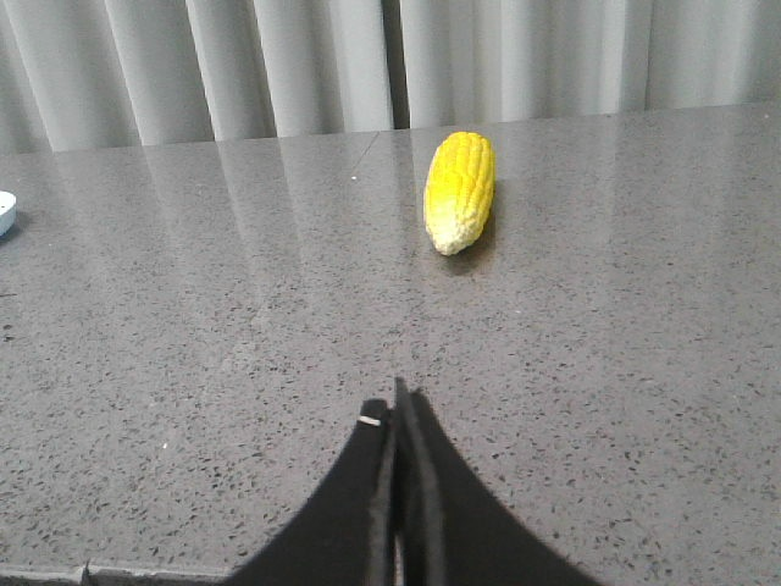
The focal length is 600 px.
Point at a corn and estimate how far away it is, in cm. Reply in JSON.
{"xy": [459, 186], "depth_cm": 39.7}
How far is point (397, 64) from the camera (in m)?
0.746
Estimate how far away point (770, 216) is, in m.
0.402
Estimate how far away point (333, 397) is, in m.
0.271
